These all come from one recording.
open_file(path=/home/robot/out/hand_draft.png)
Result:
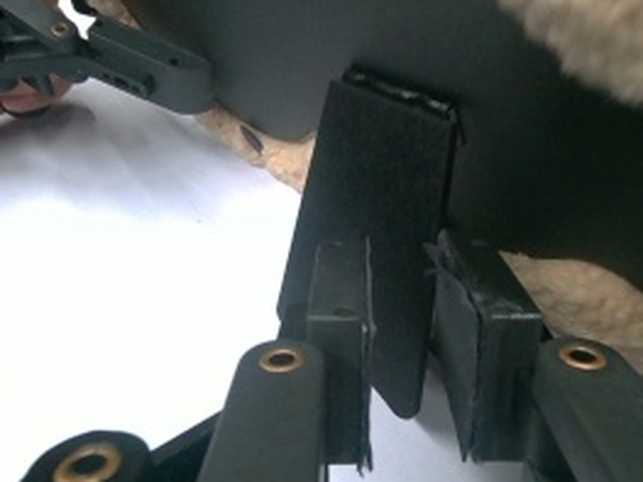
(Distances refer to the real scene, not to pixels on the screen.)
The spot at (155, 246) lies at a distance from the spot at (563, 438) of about 16.7 cm.
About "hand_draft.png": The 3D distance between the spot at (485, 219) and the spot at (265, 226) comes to 8.3 cm.
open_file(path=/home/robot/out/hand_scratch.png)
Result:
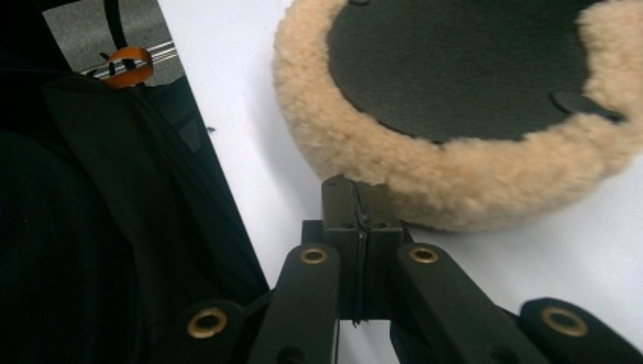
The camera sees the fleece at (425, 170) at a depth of 9.4 cm.
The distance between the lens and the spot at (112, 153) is 18.3 cm.
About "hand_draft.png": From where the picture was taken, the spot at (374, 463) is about 13.2 cm away.
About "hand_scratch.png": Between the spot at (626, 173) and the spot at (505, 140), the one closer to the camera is the spot at (505, 140).
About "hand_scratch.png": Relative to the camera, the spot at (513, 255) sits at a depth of 10.9 cm.
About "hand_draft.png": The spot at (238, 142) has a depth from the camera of 21.9 cm.
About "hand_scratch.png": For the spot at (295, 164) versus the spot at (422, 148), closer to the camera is the spot at (422, 148).
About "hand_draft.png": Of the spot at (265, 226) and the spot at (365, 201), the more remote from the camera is the spot at (265, 226).
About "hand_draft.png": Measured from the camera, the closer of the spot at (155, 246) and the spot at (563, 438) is the spot at (563, 438).
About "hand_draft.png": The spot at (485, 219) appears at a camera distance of 14.0 cm.
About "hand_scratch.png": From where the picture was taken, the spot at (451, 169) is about 9.2 cm away.
